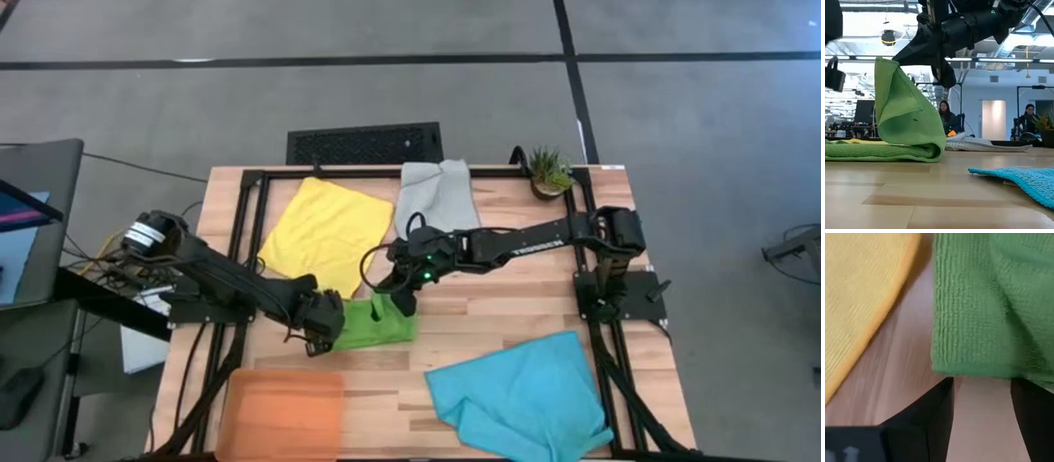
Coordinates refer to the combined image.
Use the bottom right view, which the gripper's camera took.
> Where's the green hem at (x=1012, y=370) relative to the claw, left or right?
That's right.
